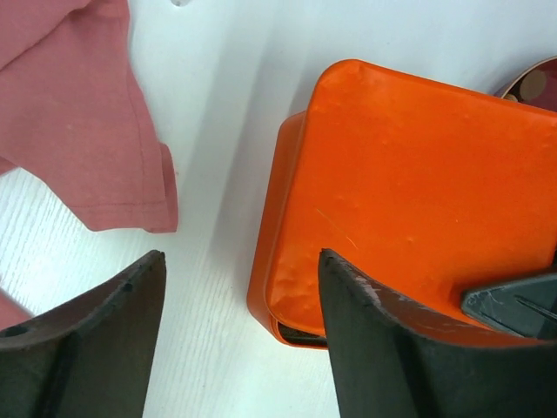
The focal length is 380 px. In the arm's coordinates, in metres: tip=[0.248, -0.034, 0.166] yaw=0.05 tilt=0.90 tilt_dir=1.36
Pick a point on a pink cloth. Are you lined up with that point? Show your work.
Pink cloth: pixel (5, 89)
Spot straight below the gripper: (181, 228)
Offset right in the image ≈ -0.109 m
Offset up in the image ≈ 0.088 m
Image right, in the arm's axes = (cos(yaw), sin(yaw)) = (cos(0.05), sin(0.05)) = (0.999, 0.050)
Image up, in the arm's axes = (-sin(yaw), cos(yaw)) = (-0.050, 0.999)
Move = offset right × image right + offset up × image up = -0.109 × (0.999, 0.050) + 0.088 × (-0.050, 0.999) = (-0.113, 0.082) m
Goal = tip + move = (0.248, -0.034) + (-0.113, 0.082) = (0.135, 0.048) m
Length of the move = √((-0.113)² + 0.082²) = 0.140 m
Lined up (within 0.02 m)? 0.140 ≥ 0.02, so no
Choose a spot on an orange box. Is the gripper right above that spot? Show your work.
Orange box: pixel (423, 167)
Spot straight below the gripper: (181, 228)
Offset right in the image ≈ 0.141 m
Offset up in the image ≈ 0.043 m
Image right, in the arm's axes = (cos(yaw), sin(yaw)) = (cos(0.05), sin(0.05)) = (0.999, 0.050)
Image up, in the arm's axes = (-sin(yaw), cos(yaw)) = (-0.050, 0.999)
Move = offset right × image right + offset up × image up = 0.141 × (0.999, 0.050) + 0.043 × (-0.050, 0.999) = (0.139, 0.050) m
Goal = tip + move = (0.248, -0.034) + (0.139, 0.050) = (0.387, 0.016) m
Length of the move = √(0.139² + 0.050²) = 0.148 m
Lined up (within 0.02 m)? 0.148 ≥ 0.02, so no
